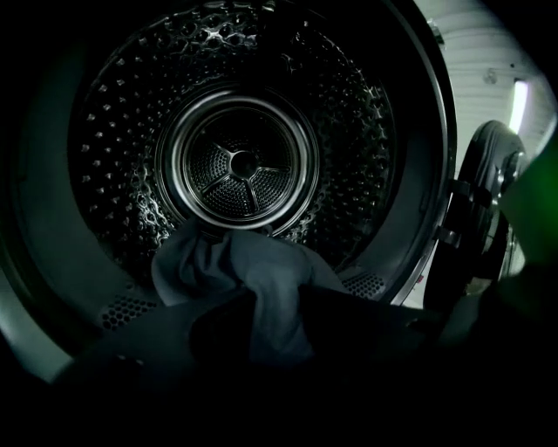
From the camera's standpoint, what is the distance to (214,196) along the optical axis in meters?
0.44

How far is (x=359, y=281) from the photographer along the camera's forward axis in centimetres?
15.0

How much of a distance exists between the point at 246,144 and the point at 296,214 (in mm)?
324

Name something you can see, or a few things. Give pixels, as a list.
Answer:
- dark garment [261,279]

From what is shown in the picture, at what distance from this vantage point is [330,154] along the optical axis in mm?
425

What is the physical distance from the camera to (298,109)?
39.2cm

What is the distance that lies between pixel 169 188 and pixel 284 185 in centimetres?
41.3

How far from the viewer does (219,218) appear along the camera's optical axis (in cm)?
47.0

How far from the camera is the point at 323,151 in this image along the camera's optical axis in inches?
17.79

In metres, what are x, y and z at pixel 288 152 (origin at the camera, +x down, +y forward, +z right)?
(-0.268, 0.467, 0.036)

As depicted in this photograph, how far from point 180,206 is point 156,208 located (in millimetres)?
79

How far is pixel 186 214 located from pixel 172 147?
0.749ft

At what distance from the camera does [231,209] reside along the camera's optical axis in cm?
48.0

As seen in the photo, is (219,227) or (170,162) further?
(219,227)

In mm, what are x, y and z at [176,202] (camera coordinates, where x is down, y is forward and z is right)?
(-68, 374, -343)

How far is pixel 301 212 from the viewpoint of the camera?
52.9cm

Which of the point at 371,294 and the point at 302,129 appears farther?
the point at 302,129

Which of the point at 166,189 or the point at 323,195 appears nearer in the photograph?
the point at 166,189
